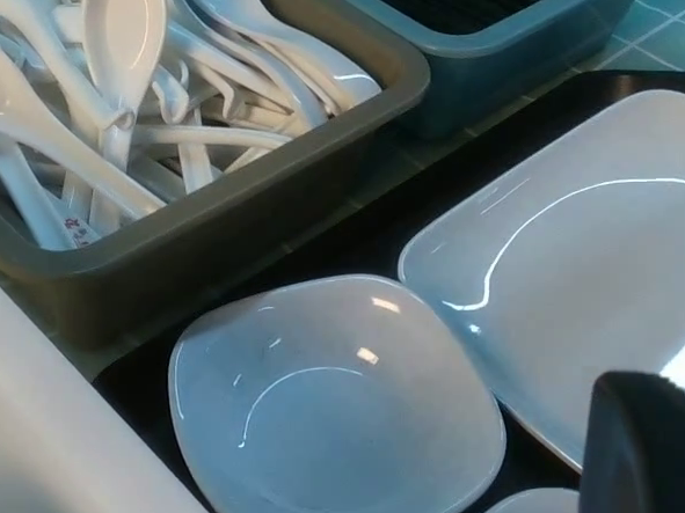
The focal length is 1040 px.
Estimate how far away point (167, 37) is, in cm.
50.3
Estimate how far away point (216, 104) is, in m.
0.53
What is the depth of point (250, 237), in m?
0.48
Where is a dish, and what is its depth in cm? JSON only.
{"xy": [330, 401], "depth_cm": 44.9}
